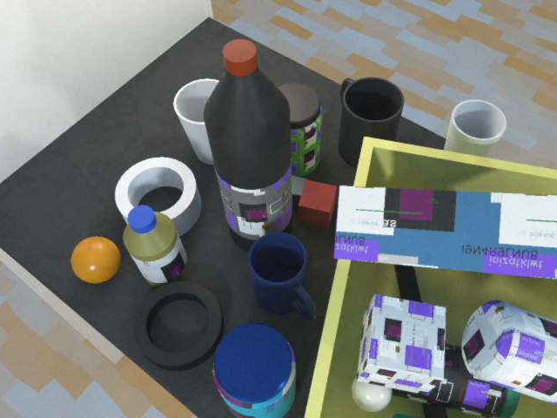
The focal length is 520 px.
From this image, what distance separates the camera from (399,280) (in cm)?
65.2

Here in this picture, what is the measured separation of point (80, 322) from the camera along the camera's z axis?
1.151 meters

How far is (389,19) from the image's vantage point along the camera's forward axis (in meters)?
2.089

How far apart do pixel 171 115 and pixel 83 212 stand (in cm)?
21.1

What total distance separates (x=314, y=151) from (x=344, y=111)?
0.068 metres

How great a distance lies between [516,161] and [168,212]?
1.383 metres

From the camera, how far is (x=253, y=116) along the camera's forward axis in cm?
49.3

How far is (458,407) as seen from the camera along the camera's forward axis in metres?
0.551

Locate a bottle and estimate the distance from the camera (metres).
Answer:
[155, 246], 0.604 metres

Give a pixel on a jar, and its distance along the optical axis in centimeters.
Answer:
(255, 372), 50.1 centimeters

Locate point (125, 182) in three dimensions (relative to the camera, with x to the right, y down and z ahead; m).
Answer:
(-0.208, -0.036, 0.715)

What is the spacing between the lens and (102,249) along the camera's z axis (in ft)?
2.154

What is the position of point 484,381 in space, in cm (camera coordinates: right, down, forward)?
(21.4, 18.0, 53.8)

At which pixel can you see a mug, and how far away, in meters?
[369,106], 0.771 meters

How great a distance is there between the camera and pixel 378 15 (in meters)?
2.105

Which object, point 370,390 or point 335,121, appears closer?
point 370,390

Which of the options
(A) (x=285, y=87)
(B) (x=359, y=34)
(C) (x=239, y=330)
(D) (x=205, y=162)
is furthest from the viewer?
(B) (x=359, y=34)

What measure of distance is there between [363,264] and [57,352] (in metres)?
1.062

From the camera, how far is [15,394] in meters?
1.360
